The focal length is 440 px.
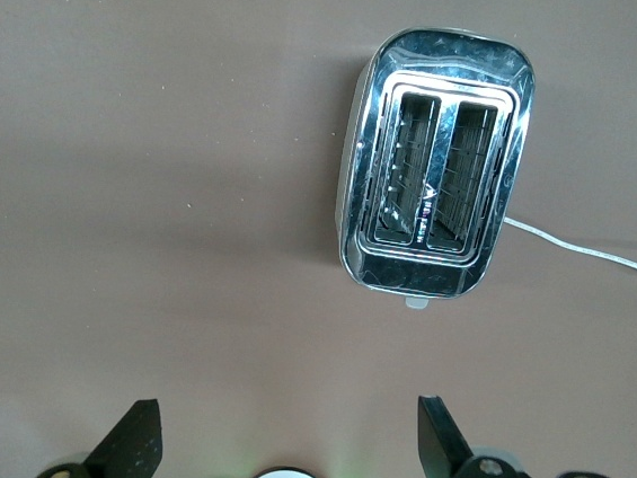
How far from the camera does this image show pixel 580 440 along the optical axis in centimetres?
69.6

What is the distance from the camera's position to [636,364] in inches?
26.00

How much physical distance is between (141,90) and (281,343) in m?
0.397

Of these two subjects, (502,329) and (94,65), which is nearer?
(94,65)

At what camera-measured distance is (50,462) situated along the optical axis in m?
0.712

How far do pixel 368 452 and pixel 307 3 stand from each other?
0.666 m

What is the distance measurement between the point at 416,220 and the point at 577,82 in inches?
12.96

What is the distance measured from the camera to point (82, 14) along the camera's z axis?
1.756 feet

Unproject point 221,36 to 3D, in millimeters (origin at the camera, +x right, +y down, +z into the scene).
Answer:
(-120, -251, 542)

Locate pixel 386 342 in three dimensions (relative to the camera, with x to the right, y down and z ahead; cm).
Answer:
(10.2, 15.5, 65.2)

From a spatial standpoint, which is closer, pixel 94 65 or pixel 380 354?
pixel 94 65

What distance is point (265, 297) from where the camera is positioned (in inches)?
24.89

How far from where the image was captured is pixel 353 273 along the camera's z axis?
0.434 metres

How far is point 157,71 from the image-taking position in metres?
0.552

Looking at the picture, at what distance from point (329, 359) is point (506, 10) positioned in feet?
1.721

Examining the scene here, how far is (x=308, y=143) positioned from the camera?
0.576m

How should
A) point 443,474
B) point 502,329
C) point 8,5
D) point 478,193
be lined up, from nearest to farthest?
point 443,474, point 478,193, point 8,5, point 502,329

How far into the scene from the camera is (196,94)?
560mm

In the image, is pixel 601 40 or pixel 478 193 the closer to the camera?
pixel 478 193

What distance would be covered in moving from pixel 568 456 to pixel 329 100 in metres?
0.681

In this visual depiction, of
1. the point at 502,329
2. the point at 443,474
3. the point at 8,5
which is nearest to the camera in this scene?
the point at 443,474

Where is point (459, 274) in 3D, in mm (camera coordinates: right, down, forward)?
(140, 35, 433)

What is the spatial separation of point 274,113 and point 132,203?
0.755 ft
